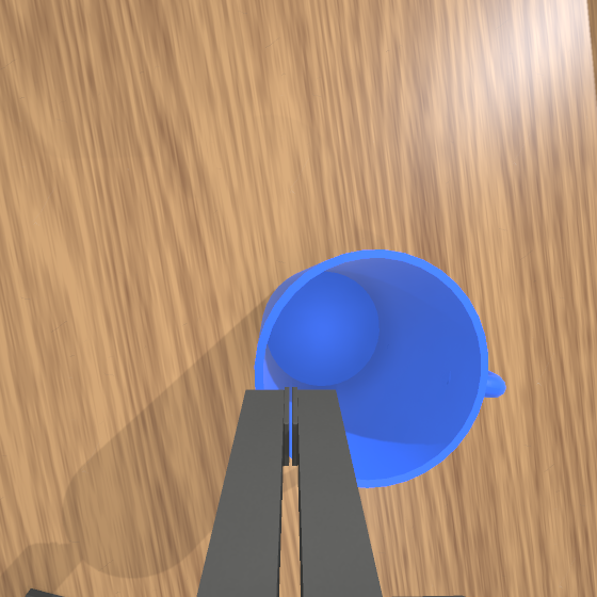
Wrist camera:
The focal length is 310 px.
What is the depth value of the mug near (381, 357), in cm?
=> 20.8cm
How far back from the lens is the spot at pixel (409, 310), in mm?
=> 166mm
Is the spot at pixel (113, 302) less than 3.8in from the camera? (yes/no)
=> No
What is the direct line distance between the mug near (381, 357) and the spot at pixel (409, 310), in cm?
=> 5.4cm
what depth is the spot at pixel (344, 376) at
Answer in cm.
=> 22.2cm
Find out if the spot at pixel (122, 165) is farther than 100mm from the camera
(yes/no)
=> Yes
